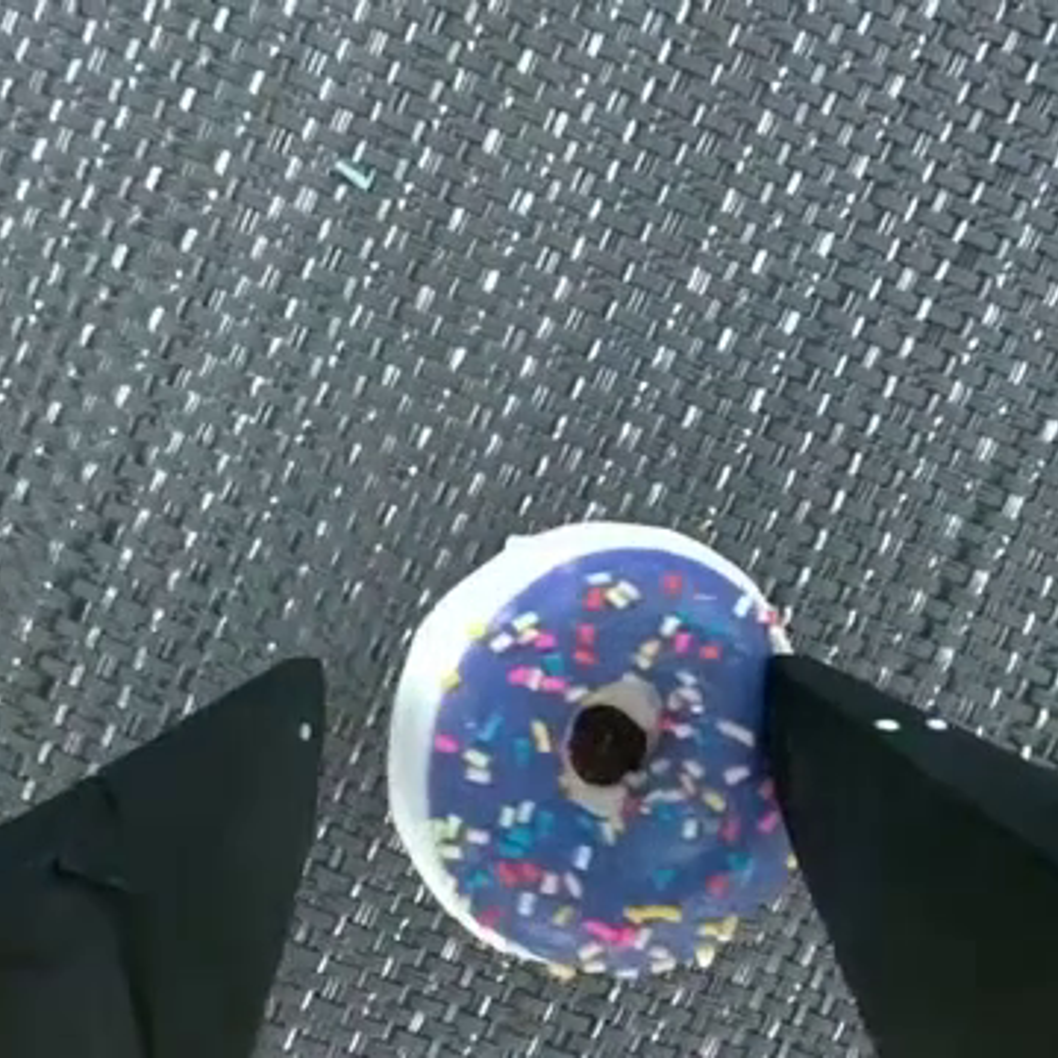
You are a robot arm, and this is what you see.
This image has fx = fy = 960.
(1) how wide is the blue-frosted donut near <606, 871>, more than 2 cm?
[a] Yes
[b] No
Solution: a
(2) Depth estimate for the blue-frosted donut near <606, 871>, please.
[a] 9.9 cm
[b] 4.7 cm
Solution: a
